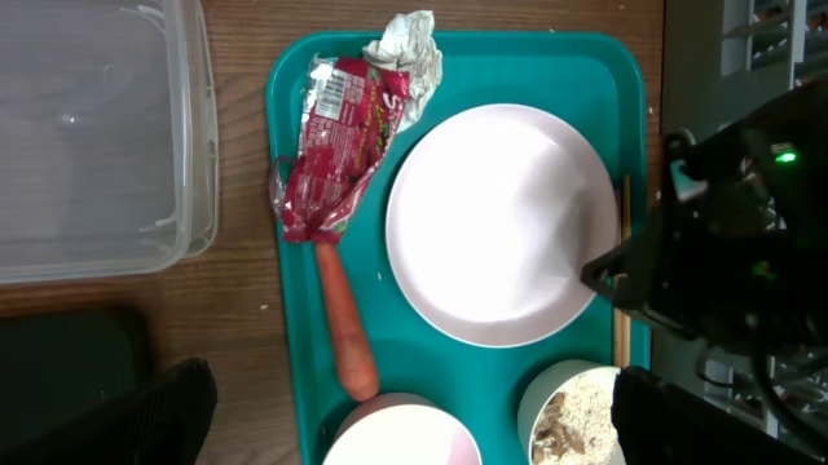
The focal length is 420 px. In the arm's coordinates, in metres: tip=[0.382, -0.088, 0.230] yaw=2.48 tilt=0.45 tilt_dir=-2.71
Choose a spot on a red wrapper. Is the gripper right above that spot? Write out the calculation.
Red wrapper: pixel (339, 142)
Spot straight below the gripper: (347, 258)
Error right in the picture ~ -0.008 m
Error up in the picture ~ 0.085 m
Picture right, in the arm's axes = (cos(yaw), sin(yaw)) = (cos(2.48), sin(2.48)) = (-0.789, 0.614)
Picture up, in the arm's axes = (-sin(yaw), cos(yaw)) = (-0.614, -0.789)
Move = error right * picture right + error up * picture up = -0.008 * (-0.789, 0.614) + 0.085 * (-0.614, -0.789) = (-0.046, -0.072) m
Goal = tip + move = (0.382, -0.088) + (-0.046, -0.072) = (0.336, -0.160) m
Distance to move = sqrt((-0.046)**2 + (-0.072)**2) = 0.085 m
Lined up (within 0.02 m)? 0.085 >= 0.02, so no
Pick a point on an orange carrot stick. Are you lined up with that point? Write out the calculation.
Orange carrot stick: pixel (347, 330)
Spot straight below the gripper: (347, 258)
Error right in the picture ~ -0.002 m
Error up in the picture ~ -0.050 m
Picture right, in the arm's axes = (cos(yaw), sin(yaw)) = (cos(2.48), sin(2.48)) = (-0.789, 0.614)
Picture up, in the arm's axes = (-sin(yaw), cos(yaw)) = (-0.614, -0.789)
Move = error right * picture right + error up * picture up = -0.002 * (-0.789, 0.614) + (-0.050) * (-0.614, -0.789) = (0.032, 0.038) m
Goal = tip + move = (0.382, -0.088) + (0.032, 0.038) = (0.414, -0.050) m
Distance to move = sqrt(0.032**2 + 0.038**2) = 0.050 m
Lined up (within 0.02 m)? 0.050 >= 0.02, so no
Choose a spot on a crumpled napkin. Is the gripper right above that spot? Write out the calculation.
Crumpled napkin: pixel (408, 39)
Spot straight below the gripper: (347, 258)
Error right in the picture ~ 0.036 m
Error up in the picture ~ 0.151 m
Picture right, in the arm's axes = (cos(yaw), sin(yaw)) = (cos(2.48), sin(2.48)) = (-0.789, 0.614)
Picture up, in the arm's axes = (-sin(yaw), cos(yaw)) = (-0.614, -0.789)
Move = error right * picture right + error up * picture up = 0.036 * (-0.789, 0.614) + 0.151 * (-0.614, -0.789) = (-0.121, -0.097) m
Goal = tip + move = (0.382, -0.088) + (-0.121, -0.097) = (0.261, -0.185) m
Distance to move = sqrt((-0.121)**2 + (-0.097)**2) = 0.155 m
Lined up (within 0.02 m)? 0.155 >= 0.02, so no
